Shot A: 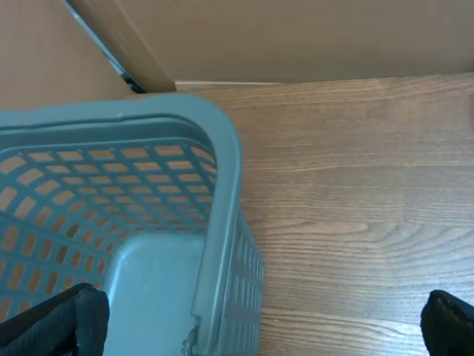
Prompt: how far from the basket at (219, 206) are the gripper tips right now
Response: Something like 11.3 cm.

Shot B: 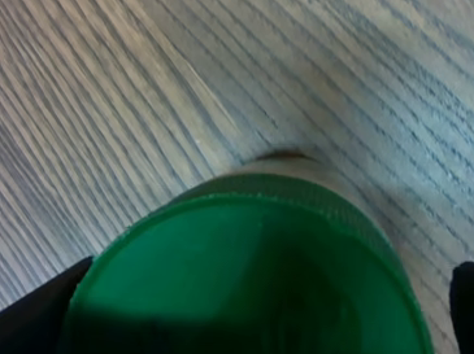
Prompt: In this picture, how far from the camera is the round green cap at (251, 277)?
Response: 6.9 cm or so.

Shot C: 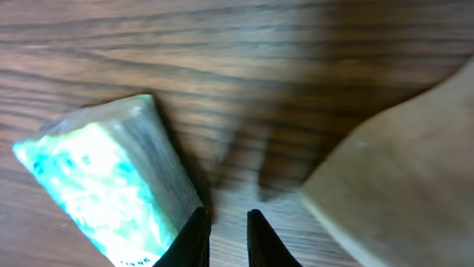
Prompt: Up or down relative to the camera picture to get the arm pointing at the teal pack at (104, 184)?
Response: It's up.

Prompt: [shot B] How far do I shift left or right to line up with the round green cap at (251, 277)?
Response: Estimate: 0.6 cm left.

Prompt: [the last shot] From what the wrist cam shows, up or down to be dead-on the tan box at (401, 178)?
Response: Up, toward the tan box at (401, 178).

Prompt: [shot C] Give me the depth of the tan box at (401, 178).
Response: Its depth is about 8.0 cm.

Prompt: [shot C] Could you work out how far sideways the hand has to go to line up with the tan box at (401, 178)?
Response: Roughly 5.6 cm right for the tan box at (401, 178).

